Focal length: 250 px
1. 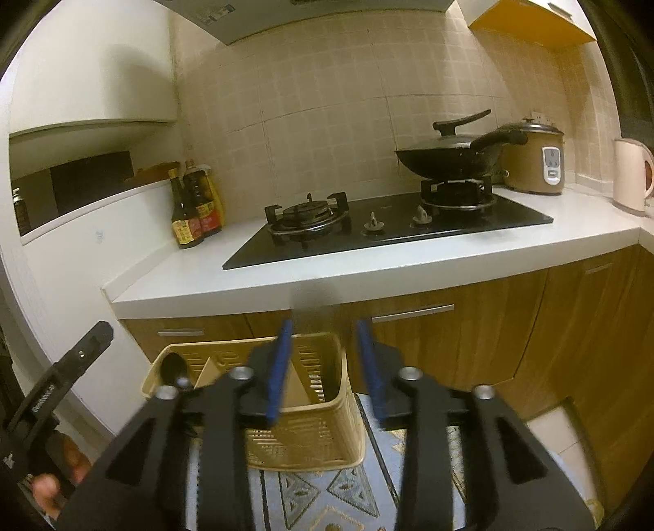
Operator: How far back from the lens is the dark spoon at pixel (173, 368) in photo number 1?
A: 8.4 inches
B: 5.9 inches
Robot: A
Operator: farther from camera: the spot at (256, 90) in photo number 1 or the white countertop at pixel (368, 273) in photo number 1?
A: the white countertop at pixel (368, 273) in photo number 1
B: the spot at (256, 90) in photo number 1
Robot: B
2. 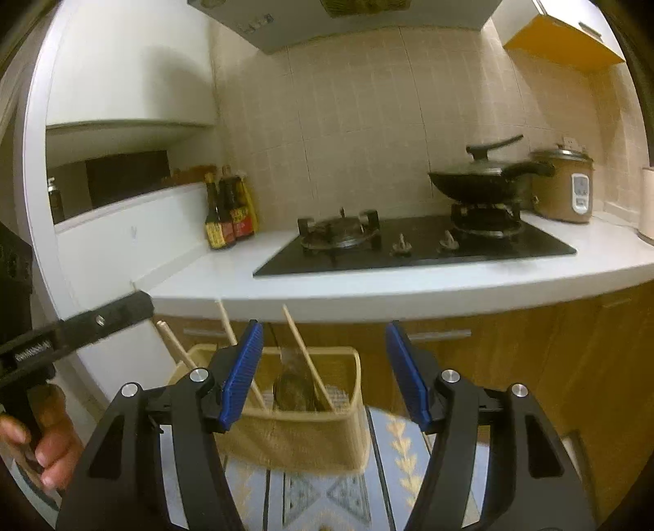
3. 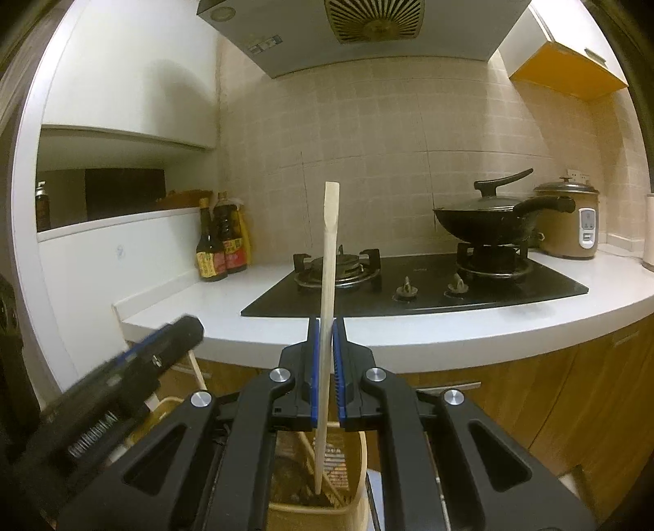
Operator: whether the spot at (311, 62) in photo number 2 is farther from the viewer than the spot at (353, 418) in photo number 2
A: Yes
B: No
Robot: A
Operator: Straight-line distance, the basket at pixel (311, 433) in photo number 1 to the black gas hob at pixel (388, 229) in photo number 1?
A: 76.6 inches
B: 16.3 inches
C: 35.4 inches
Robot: B
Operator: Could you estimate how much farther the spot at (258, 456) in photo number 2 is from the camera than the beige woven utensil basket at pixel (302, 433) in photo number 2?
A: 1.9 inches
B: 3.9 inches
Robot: A
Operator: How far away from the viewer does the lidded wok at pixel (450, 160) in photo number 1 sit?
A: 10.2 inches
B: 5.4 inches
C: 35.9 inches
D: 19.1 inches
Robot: D
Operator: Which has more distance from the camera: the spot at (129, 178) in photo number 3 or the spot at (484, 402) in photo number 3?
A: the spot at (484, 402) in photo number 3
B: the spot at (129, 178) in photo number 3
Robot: B
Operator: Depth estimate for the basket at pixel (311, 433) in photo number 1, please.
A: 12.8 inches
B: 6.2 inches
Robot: B
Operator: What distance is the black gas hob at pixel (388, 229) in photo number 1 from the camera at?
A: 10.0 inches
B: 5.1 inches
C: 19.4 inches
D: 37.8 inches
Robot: C
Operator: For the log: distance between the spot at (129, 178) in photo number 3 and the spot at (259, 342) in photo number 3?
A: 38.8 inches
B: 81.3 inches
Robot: A
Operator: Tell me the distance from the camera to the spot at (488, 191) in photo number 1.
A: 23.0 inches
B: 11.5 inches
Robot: A
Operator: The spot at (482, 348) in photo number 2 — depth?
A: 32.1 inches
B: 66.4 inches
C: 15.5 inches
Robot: C
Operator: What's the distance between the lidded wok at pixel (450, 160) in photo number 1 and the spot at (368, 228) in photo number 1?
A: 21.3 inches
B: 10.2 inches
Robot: B
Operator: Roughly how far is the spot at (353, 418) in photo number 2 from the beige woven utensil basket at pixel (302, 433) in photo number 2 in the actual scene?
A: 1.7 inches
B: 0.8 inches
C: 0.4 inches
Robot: A
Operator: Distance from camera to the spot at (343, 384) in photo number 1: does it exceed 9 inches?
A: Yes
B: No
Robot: B
